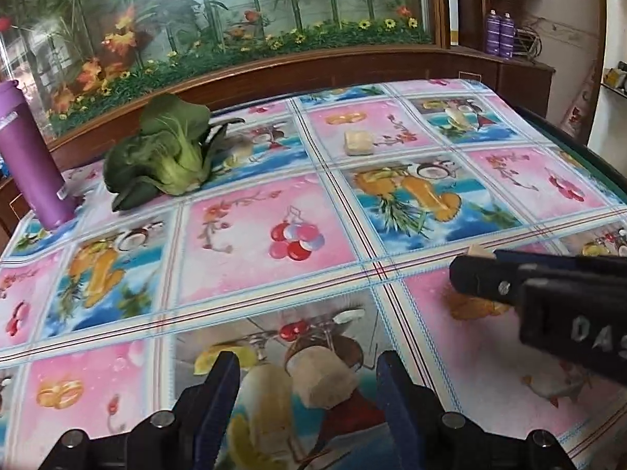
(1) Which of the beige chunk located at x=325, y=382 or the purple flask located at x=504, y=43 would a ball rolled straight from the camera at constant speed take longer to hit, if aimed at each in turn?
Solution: the purple flask
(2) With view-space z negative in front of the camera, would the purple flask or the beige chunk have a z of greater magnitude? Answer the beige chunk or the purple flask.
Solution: the purple flask
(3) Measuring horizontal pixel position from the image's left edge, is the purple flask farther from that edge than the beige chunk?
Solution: yes
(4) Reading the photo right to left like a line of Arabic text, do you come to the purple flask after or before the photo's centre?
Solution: before
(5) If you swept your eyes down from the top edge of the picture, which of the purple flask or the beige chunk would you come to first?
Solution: the purple flask
